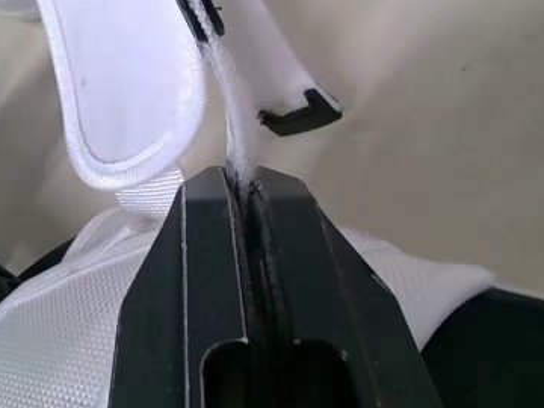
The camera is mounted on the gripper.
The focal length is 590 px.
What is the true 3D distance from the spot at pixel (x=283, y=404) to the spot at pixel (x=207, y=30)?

0.066 meters

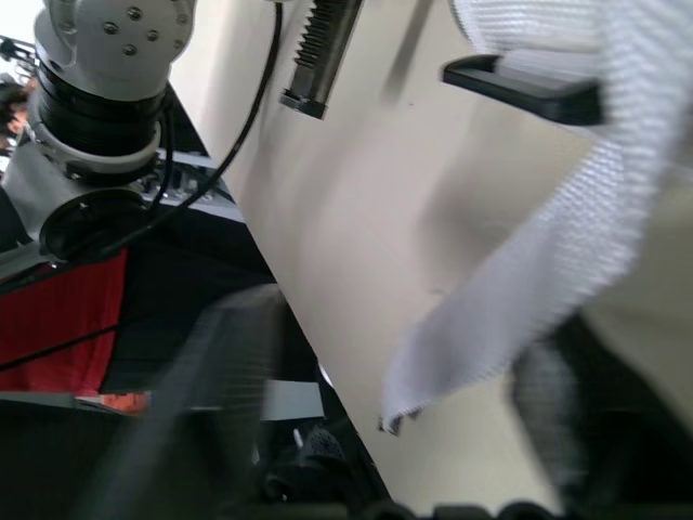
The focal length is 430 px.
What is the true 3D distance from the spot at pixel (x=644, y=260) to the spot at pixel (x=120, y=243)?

0.263 meters

